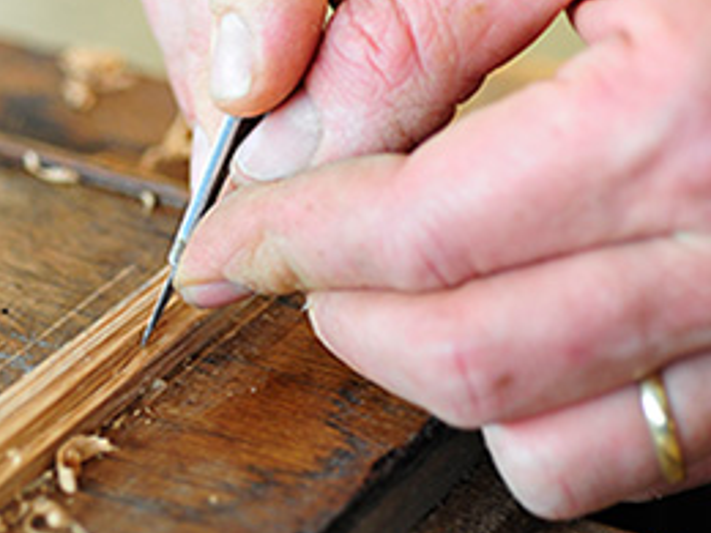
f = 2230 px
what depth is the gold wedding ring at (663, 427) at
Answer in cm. 35.6
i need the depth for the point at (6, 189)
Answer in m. 0.455
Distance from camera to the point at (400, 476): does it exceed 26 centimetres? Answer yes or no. yes
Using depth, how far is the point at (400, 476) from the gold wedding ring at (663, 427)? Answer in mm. 45
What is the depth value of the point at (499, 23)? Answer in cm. 36.7
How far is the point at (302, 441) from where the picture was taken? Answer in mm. 376
